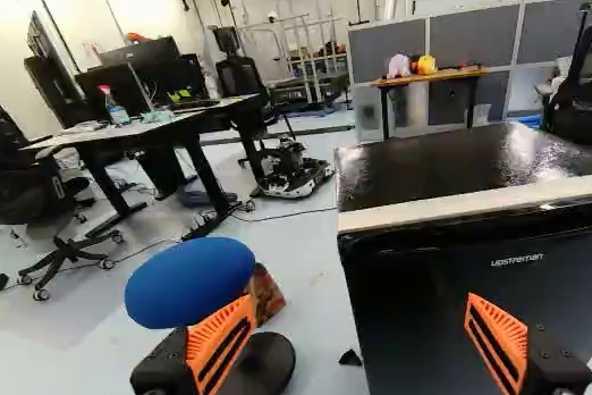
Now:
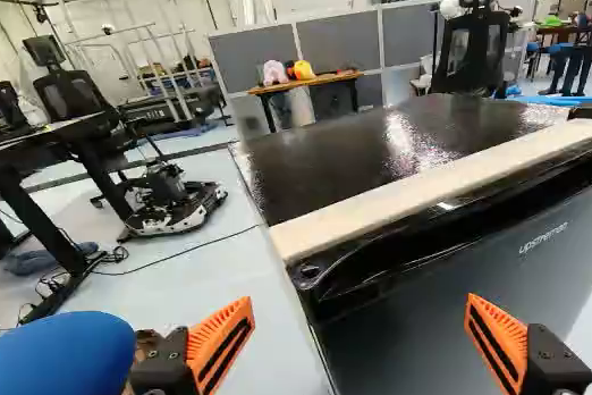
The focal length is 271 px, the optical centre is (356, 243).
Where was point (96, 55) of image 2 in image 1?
[260, 37]
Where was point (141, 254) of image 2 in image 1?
[263, 209]
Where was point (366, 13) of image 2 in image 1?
[508, 7]
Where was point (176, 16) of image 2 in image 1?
[327, 3]
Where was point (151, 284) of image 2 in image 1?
[265, 233]
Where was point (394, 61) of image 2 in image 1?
[528, 58]
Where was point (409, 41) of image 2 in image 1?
[551, 37]
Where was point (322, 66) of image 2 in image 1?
[448, 60]
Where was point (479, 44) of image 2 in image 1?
out of view
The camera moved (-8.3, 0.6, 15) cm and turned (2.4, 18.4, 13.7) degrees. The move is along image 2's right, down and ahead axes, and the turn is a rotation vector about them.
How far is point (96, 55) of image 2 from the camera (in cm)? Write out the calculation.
Match in image 1: (260, 37)
Lens distortion: too large to triangulate
Estimated depth ≈ 438.0 cm
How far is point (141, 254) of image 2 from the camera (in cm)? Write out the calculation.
Match in image 1: (263, 209)
Lens distortion: small
Without the rotation = (263, 209) rotated by (-2.4, -18.4, -13.7) degrees = (145, 254)
Parallax in x = 145 - 141 = 4 px, too small to triangulate
Estimated depth ≈ 169.8 cm
